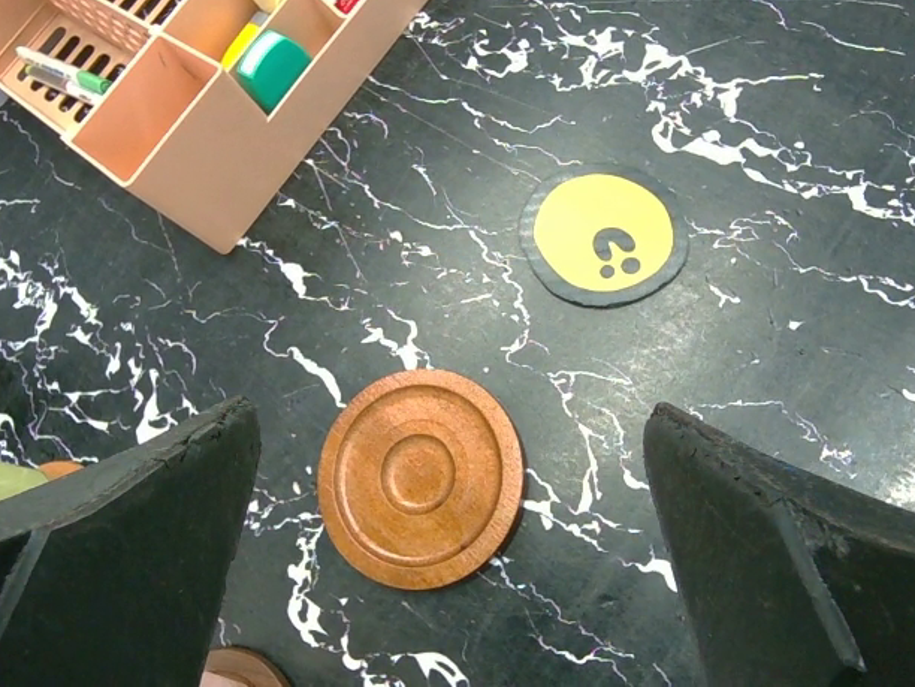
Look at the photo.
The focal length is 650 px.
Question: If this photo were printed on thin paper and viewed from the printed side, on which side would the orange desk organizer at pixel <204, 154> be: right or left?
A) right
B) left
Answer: B) left

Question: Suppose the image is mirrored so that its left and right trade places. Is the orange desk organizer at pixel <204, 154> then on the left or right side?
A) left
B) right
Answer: B) right

